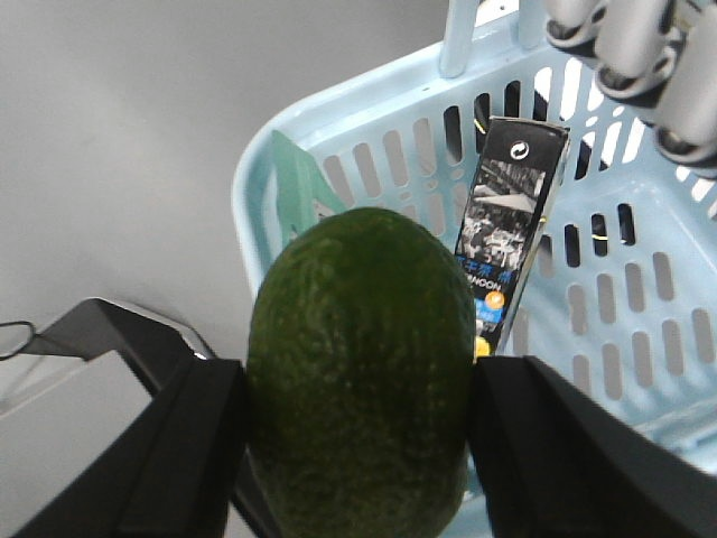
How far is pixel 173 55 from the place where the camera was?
104.6cm

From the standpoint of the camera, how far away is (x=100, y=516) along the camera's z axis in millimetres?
72

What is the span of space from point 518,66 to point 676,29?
6.05 inches

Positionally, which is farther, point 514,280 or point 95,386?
point 95,386

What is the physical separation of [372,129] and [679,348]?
0.23 m

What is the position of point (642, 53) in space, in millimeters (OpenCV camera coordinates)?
(78, -54, 154)

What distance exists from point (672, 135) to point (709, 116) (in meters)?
0.01

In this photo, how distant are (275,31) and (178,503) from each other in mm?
1092

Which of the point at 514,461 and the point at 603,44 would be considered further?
the point at 603,44

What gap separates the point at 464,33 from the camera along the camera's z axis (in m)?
0.27

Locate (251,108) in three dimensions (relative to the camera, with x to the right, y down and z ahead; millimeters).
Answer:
(-196, -262, 1039)

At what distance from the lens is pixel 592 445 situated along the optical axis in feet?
0.27

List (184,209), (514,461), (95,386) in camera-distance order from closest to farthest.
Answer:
(514,461) < (95,386) < (184,209)

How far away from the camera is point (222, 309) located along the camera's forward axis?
985 mm

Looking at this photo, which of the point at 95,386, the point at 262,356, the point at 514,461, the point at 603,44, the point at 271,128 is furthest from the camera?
the point at 95,386

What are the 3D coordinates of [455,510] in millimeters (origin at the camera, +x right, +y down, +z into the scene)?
(21, 57, 121)

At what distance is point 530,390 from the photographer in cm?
10.3

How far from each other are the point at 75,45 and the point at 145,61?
130mm

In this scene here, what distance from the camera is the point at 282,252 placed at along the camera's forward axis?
12.3 centimetres

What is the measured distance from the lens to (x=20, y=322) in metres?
0.95

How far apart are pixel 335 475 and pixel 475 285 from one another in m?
0.19

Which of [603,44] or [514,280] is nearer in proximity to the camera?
[603,44]

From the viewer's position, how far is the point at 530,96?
12.30 inches
